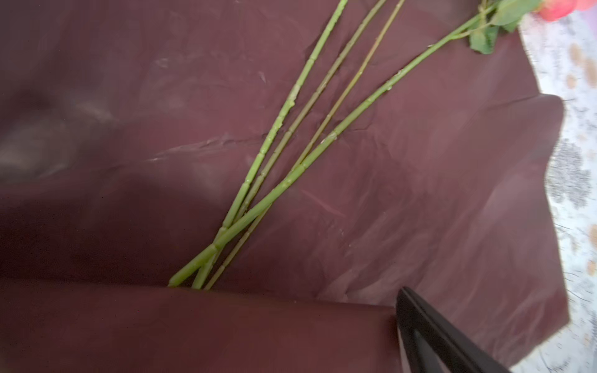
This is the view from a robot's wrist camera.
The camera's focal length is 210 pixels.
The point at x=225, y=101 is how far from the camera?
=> Relative to the camera, the point at x=225, y=101 sits at a depth of 14.2 centimetres.
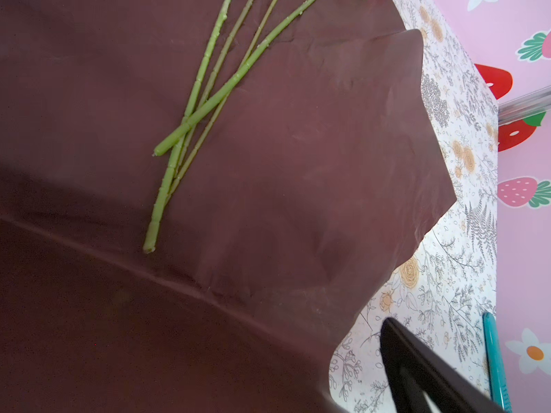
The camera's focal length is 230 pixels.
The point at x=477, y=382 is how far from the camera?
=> Relative to the camera, the point at x=477, y=382 sits at a depth of 33.3 centimetres.
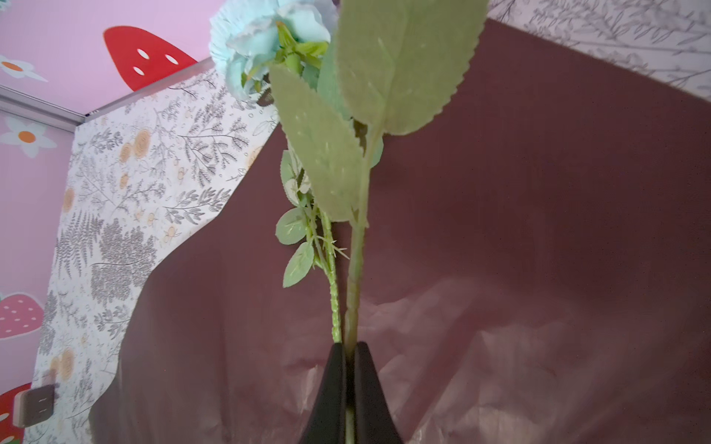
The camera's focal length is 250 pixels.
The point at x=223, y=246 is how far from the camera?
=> Relative to the camera, the point at x=223, y=246 sits at a depth of 23.3 centimetres.
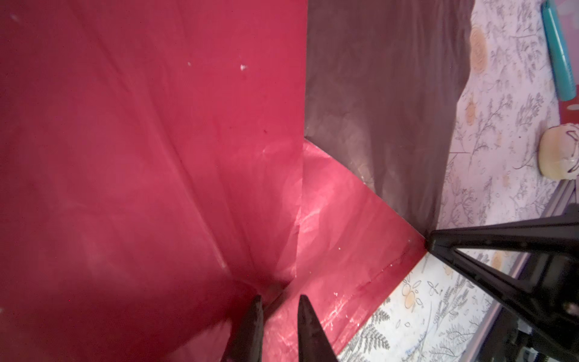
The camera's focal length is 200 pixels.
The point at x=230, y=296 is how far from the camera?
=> Relative to the camera, the point at x=230, y=296 sits at a depth of 9.0 centimetres.
